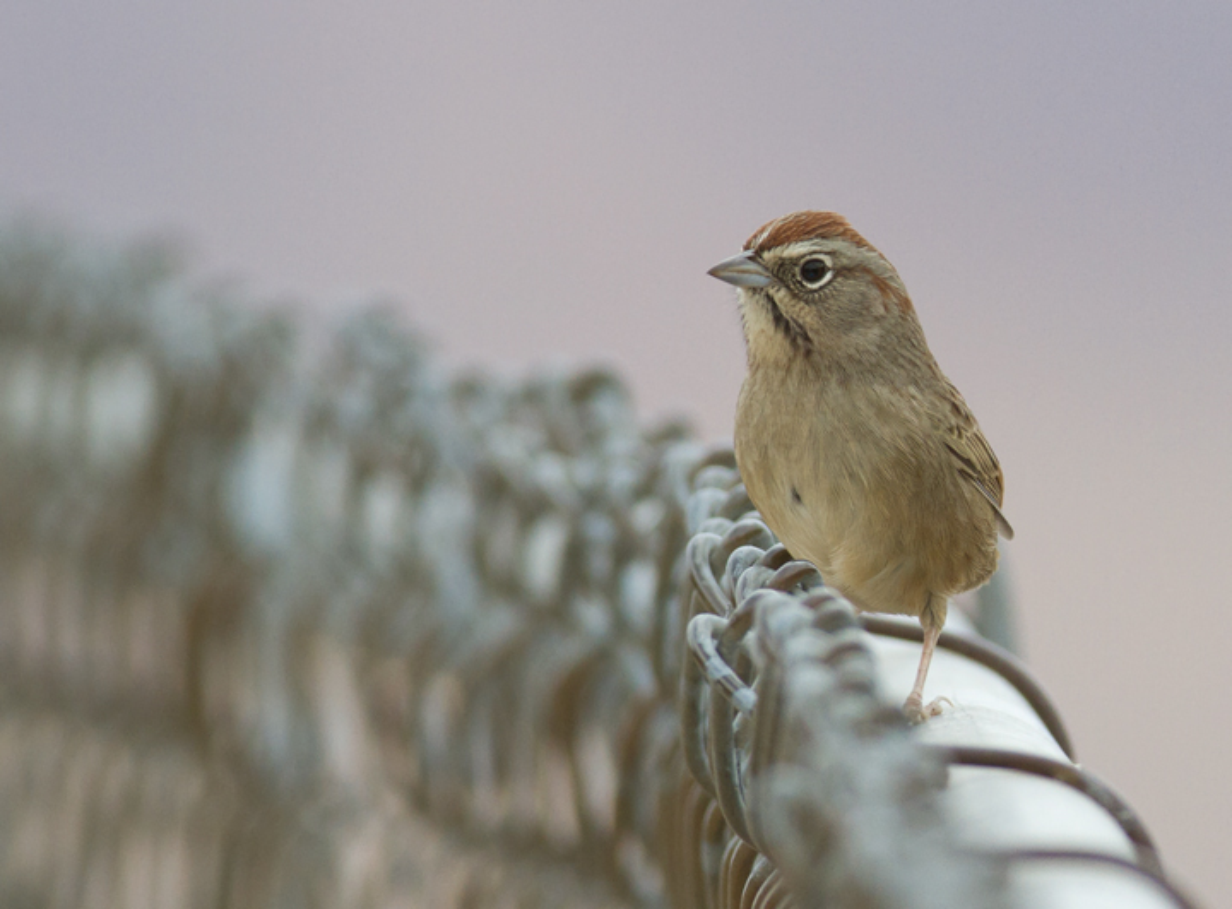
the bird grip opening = 0.051 m
